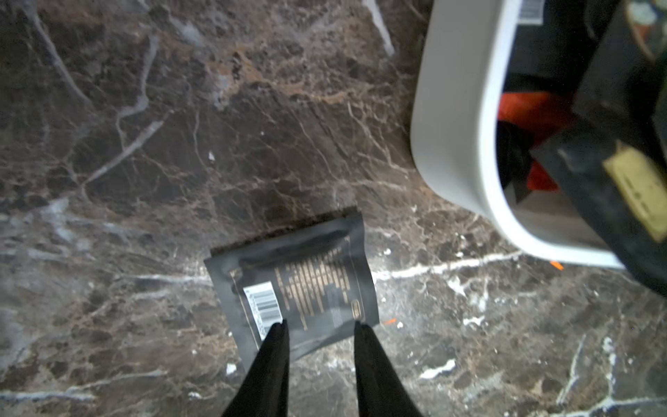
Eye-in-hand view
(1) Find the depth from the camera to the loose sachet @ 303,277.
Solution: 0.136m
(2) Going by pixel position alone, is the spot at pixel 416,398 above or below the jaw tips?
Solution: Below
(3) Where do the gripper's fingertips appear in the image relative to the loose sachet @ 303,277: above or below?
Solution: Below
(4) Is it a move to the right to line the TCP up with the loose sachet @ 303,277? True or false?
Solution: False
